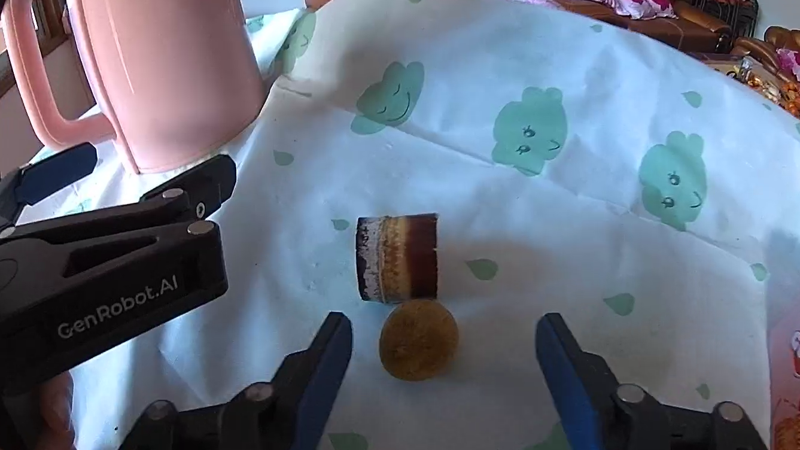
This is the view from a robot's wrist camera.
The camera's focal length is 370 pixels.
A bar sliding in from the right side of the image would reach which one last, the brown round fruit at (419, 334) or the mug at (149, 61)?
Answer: the mug
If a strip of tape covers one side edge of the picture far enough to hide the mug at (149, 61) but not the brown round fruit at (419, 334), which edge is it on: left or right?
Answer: left
